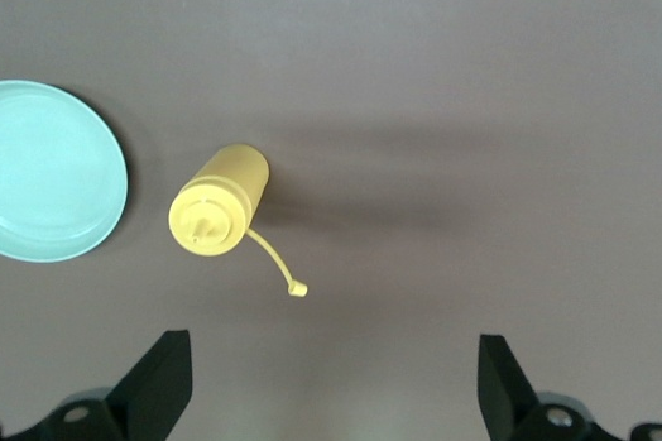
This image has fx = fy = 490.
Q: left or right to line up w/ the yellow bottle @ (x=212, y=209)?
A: Left
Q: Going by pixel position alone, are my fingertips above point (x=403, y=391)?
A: Yes
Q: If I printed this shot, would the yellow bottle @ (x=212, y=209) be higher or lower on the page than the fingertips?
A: Higher
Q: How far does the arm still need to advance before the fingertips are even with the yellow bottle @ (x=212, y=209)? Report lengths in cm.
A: 22.6 cm
